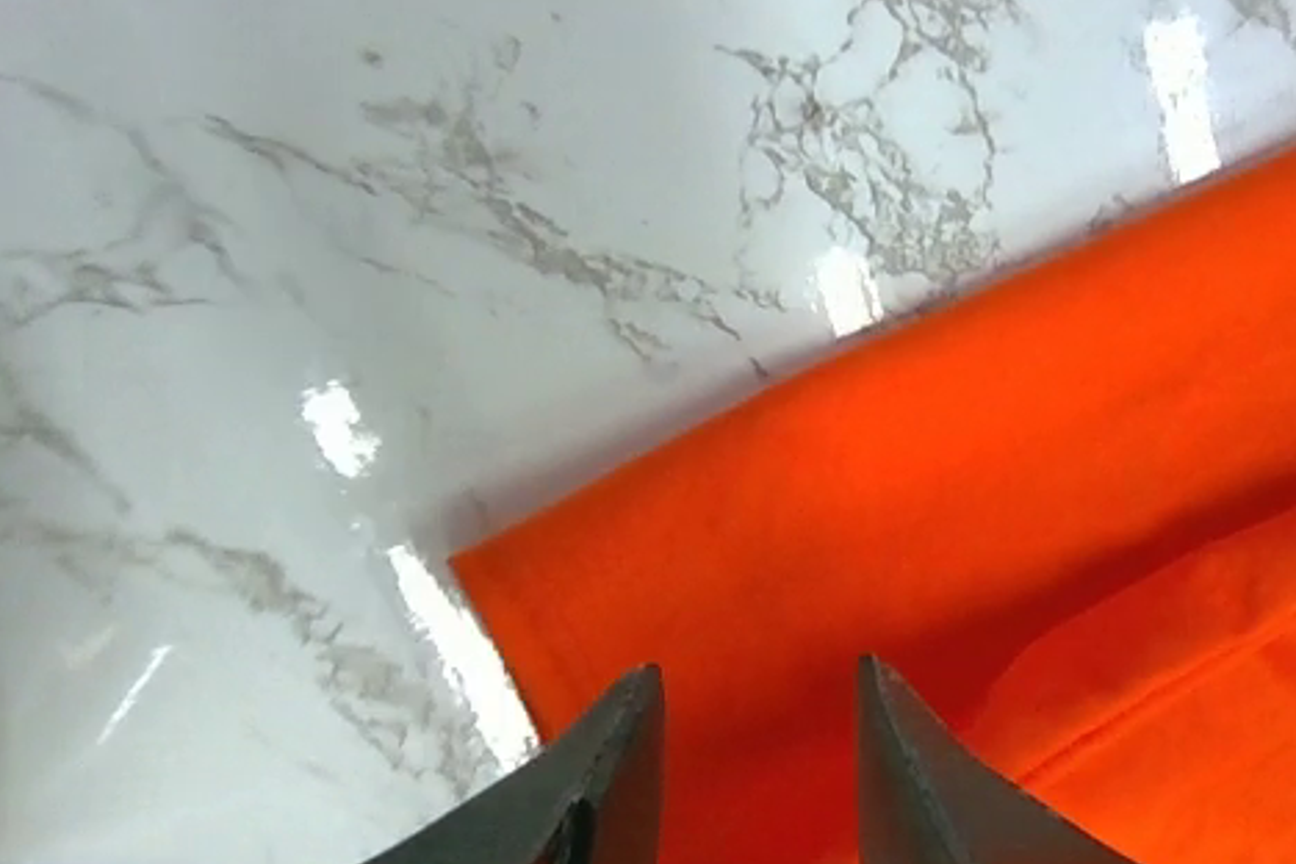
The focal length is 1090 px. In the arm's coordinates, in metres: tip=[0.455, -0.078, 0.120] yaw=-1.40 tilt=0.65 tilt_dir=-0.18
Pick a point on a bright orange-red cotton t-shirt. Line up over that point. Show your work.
Bright orange-red cotton t-shirt: pixel (1230, 516)
Spot straight below the gripper: (645, 514)
Offset right in the picture ≈ 0.158 m
Offset up in the picture ≈ -0.014 m
Picture right, in the arm's axes = (cos(yaw), sin(yaw)) = (cos(-1.40), sin(-1.40)) = (0.170, -0.985)
Picture up, in the arm's axes = (-sin(yaw), cos(yaw)) = (0.985, 0.170)
Move = offset right * picture right + offset up * picture up = 0.158 * (0.170, -0.985) + (-0.014) * (0.985, 0.170) = (0.013, -0.158) m
Goal = tip + move = (0.455, -0.078) + (0.013, -0.158) = (0.468, -0.236) m
Distance to move = sqrt(0.013^2 + (-0.158)^2) = 0.159 m
Already lined up (within 0.02 m)? 0.159 >= 0.02, so no
